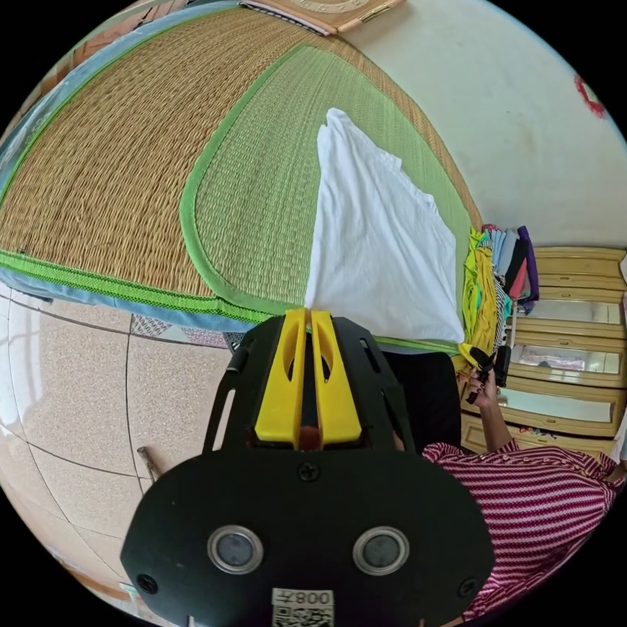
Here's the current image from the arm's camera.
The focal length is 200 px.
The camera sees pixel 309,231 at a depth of 0.256 m.
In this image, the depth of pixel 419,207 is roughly 0.455 m.
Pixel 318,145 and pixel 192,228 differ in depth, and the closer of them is pixel 192,228.
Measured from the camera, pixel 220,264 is 0.188 m away.
